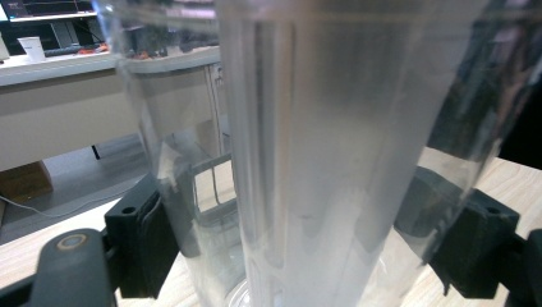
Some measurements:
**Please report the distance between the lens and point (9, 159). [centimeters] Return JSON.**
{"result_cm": 125.9}

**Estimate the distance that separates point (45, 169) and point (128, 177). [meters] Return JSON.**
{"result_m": 0.477}

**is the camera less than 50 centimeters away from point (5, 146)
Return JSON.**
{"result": false}

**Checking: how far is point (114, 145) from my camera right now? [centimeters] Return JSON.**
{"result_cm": 212.1}

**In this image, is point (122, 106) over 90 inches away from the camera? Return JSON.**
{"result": false}

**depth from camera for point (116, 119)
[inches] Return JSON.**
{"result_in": 55.0}

